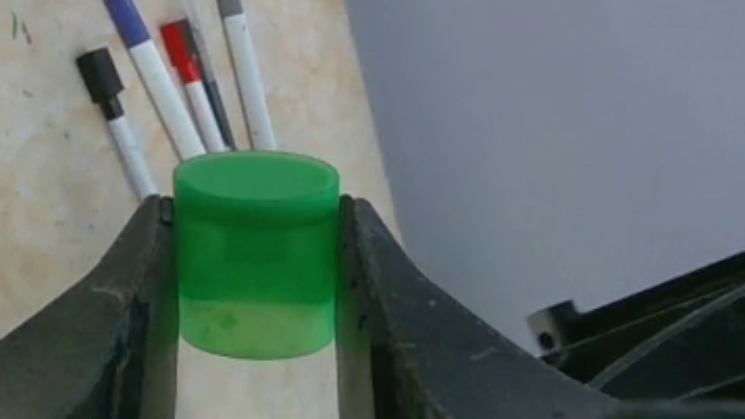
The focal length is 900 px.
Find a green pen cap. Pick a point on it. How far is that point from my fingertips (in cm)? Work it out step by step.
Where the fingertips would meet: at (258, 215), depth ≈ 14.9 cm
Green pen cap: at (254, 251), depth ≈ 13.4 cm
Ahead = object depth - fingertip depth = 13.4 - 14.9 = -1.5 cm
Right of the fingertips ≈ -0.1 cm
Down from the fingertips ≈ 0.3 cm
Distance = √(ahead² + right² + down²) = √((-1.5)² + (-0.1)² + 0.3²) = 1.5 cm
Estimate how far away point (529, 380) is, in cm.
7.5
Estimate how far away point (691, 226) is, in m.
0.667
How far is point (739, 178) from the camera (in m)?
0.647
